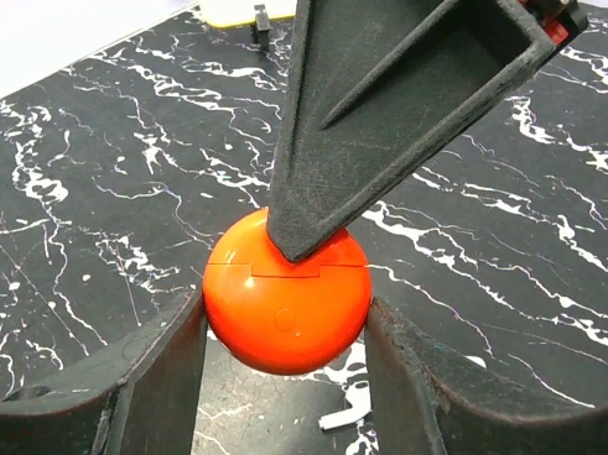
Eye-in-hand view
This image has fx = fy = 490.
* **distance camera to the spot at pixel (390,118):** 12.6cm
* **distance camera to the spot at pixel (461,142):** 38.4cm
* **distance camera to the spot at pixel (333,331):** 10.9cm
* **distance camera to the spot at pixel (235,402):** 9.7cm
